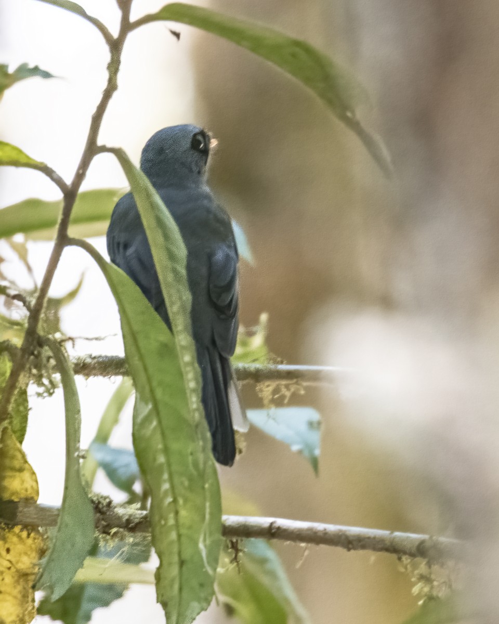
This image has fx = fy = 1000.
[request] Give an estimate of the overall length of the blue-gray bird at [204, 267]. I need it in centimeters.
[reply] 16.3cm
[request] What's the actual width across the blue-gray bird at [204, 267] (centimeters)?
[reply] 5.0cm
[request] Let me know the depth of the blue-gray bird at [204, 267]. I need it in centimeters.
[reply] 47.8cm
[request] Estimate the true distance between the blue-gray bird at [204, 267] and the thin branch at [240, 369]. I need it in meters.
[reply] 0.055m
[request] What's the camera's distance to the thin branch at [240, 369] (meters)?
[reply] 0.492m
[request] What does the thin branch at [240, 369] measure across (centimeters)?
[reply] 0.7cm
